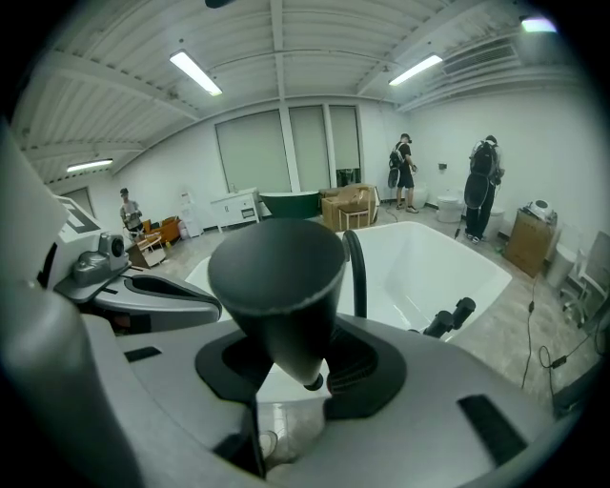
1. Camera-to-tub at x=430, y=256 range?
2.4 feet
2. Camera-to-point x=193, y=174 range?
9.6 feet
3. Camera-to-point x=283, y=136 range?
9.5 feet
